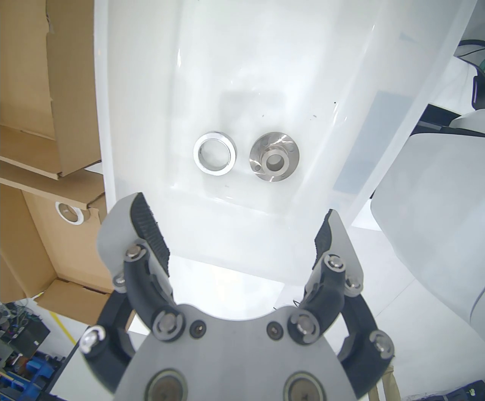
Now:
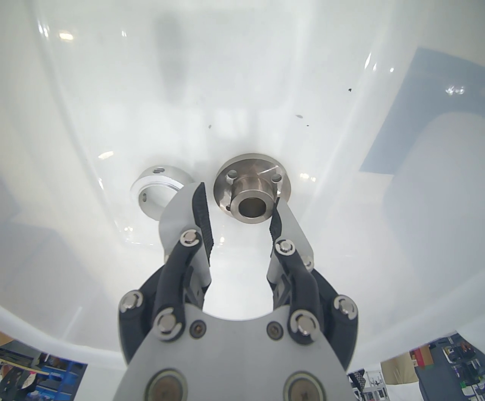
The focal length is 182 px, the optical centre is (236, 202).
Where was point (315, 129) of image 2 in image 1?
[318, 119]
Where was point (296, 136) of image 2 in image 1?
[307, 123]
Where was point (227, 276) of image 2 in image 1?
[241, 239]
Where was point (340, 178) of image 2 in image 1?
[333, 155]
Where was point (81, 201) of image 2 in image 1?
[151, 155]
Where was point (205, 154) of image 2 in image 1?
[249, 128]
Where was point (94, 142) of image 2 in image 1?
[180, 111]
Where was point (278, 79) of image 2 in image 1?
[300, 88]
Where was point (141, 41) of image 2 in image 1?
[230, 57]
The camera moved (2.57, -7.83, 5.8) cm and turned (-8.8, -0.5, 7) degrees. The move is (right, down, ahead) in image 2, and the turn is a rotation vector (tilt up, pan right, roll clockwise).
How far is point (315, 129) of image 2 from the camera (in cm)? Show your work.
In image 1: (318, 119)
Lens distortion: small
With the camera's turn undone = (318, 119) rotated by (8.8, 0.5, -7) degrees = (314, 71)
Shift in y = 71 - 129 = -58 px
Pixels from centre = 71 - 202 = -131 px
Depth = (focal length × move down - pixels from centre × move ahead) / shift = (182 × (-7.83) - (-131) × 5.8) / (-58) = (-1425.06 - (-759.8)) / (-58) = -665.26 / (-58) = 11.5 cm
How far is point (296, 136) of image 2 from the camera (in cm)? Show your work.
In image 1: (307, 123)
Lens distortion: small
With the camera's turn undone = (307, 123) rotated by (8.8, 0.5, -7) degrees = (302, 78)
Shift in y = 78 - 136 = -58 px
Pixels from centre = 78 - 202 = -124 px
Depth = (focal length × move down - pixels from centre × move ahead) / shift = (182 × (-7.83) - (-124) × 5.8) / (-58) = (-1425.06 - (-719.2)) / (-58) = -705.86 / (-58) = 12.2 cm
